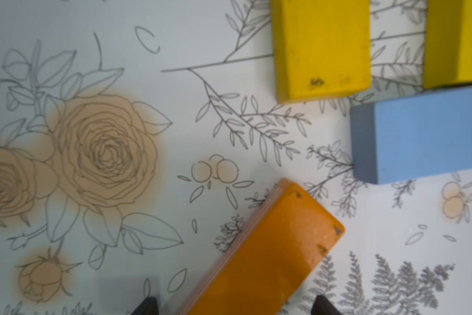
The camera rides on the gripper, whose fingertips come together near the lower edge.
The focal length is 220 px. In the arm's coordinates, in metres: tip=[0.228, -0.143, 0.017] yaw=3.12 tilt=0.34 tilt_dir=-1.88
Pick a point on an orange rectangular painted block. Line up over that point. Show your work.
Orange rectangular painted block: pixel (291, 234)
Where the gripper would land: (231, 307)
Error right in the image: about 0.021 m
Error up in the image: about 0.033 m
Image right, in the arm's axes = (cos(yaw), sin(yaw)) = (cos(3.12), sin(3.12)) = (-1.000, 0.022)
Image up, in the arm's axes = (-sin(yaw), cos(yaw)) = (-0.022, -1.000)
Move = error right * image right + error up * image up = 0.021 * (-1.000, 0.022) + 0.033 * (-0.022, -1.000) = (-0.022, -0.033) m
New position = tip + move = (0.228, -0.143) + (-0.022, -0.033) = (0.206, -0.176) m
Distance to move = sqrt((-0.022)^2 + (-0.033)^2) = 0.040 m
Already lined up (within 0.02 m)? 0.040 >= 0.02, so no
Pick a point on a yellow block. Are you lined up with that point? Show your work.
Yellow block: pixel (321, 15)
Where the gripper would land: (231, 307)
Error right in the image: about 0.028 m
Error up in the image: about 0.104 m
Image right, in the arm's axes = (cos(yaw), sin(yaw)) = (cos(3.12), sin(3.12)) = (-1.000, 0.022)
Image up, in the arm's axes = (-sin(yaw), cos(yaw)) = (-0.022, -1.000)
Move = error right * image right + error up * image up = 0.028 * (-1.000, 0.022) + 0.104 * (-0.022, -1.000) = (-0.030, -0.103) m
New position = tip + move = (0.228, -0.143) + (-0.030, -0.103) = (0.198, -0.246) m
Distance to move = sqrt((-0.030)^2 + (-0.103)^2) = 0.107 m
Lined up (within 0.02 m)? 0.107 >= 0.02, so no
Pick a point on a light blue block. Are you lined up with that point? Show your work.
Light blue block: pixel (464, 128)
Where the gripper would land: (231, 307)
Error right in the image: about 0.085 m
Error up in the image: about 0.070 m
Image right, in the arm's axes = (cos(yaw), sin(yaw)) = (cos(3.12), sin(3.12)) = (-1.000, 0.022)
Image up, in the arm's axes = (-sin(yaw), cos(yaw)) = (-0.022, -1.000)
Move = error right * image right + error up * image up = 0.085 * (-1.000, 0.022) + 0.070 * (-0.022, -1.000) = (-0.087, -0.068) m
New position = tip + move = (0.228, -0.143) + (-0.087, -0.068) = (0.141, -0.211) m
Distance to move = sqrt((-0.087)^2 + (-0.068)^2) = 0.110 m
Lined up (within 0.02 m)? 0.110 >= 0.02, so no
